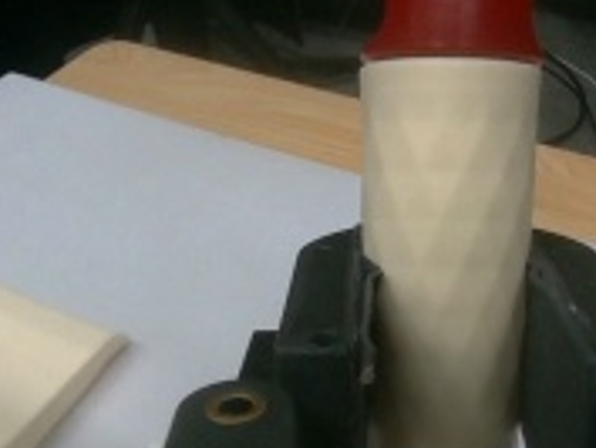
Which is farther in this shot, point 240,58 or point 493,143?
point 240,58

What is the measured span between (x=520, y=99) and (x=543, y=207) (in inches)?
14.28

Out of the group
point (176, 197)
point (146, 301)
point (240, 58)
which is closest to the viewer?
point (146, 301)

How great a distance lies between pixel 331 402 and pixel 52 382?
0.306 m

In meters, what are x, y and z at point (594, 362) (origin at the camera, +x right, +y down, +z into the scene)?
(0.029, 0.014, 0.070)

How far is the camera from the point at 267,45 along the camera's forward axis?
1.604 meters

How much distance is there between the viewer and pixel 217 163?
18.25 inches

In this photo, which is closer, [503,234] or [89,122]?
[503,234]

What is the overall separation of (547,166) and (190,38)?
4.235 feet

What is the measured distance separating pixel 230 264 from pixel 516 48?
1.055ft

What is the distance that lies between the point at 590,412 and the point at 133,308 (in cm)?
33.3

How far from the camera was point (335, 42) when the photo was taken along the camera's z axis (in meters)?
1.593

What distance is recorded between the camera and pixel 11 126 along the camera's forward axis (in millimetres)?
525

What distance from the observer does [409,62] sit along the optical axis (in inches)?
3.33

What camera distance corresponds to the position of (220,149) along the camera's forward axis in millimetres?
475

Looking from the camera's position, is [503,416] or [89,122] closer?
[503,416]

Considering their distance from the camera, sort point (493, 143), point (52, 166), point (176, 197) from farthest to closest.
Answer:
point (52, 166) → point (176, 197) → point (493, 143)

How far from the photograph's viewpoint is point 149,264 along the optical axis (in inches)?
15.94

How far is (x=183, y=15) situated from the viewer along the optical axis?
1.595m

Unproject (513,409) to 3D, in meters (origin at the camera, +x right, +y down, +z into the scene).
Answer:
(0.028, 0.024, 0.091)

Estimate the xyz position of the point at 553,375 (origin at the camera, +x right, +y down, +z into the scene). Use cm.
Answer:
(2.9, 1.7, 8.0)

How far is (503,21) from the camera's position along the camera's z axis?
0.083 meters

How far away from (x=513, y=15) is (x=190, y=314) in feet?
1.012
